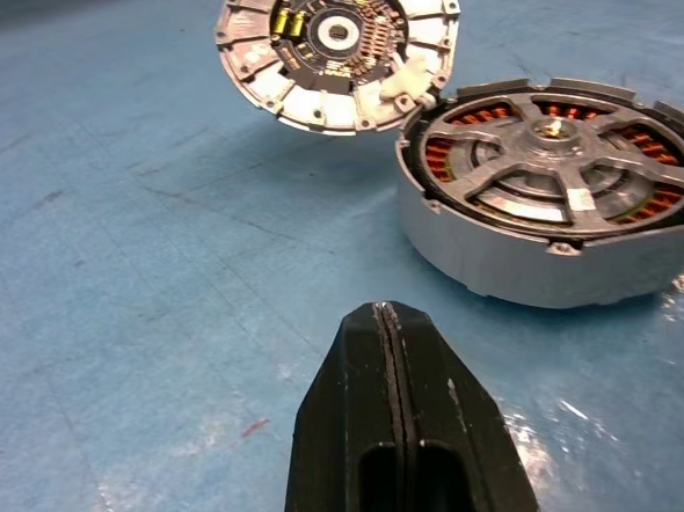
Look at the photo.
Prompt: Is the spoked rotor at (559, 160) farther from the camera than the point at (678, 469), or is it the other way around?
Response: The spoked rotor at (559, 160)

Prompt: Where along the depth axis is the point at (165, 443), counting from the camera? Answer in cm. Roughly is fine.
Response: Approx. 12 centimetres

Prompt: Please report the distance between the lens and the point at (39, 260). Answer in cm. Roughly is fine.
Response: Approx. 17 centimetres

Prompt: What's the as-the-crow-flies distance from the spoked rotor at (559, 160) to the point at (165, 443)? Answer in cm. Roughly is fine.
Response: Approx. 14 centimetres

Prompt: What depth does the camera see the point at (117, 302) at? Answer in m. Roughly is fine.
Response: Approx. 0.15 metres

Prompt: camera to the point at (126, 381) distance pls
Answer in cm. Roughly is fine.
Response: Approx. 13 centimetres

